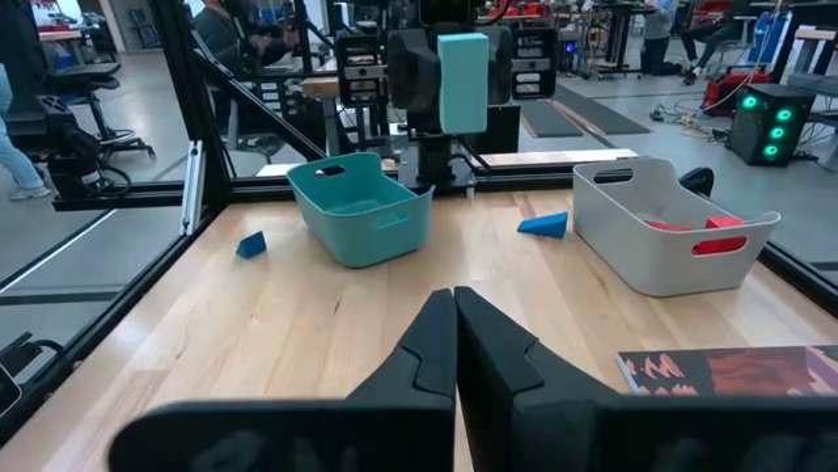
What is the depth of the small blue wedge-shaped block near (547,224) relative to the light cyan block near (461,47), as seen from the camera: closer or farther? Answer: farther
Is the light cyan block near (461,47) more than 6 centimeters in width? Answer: no
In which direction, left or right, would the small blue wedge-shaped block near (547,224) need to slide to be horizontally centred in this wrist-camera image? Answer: left
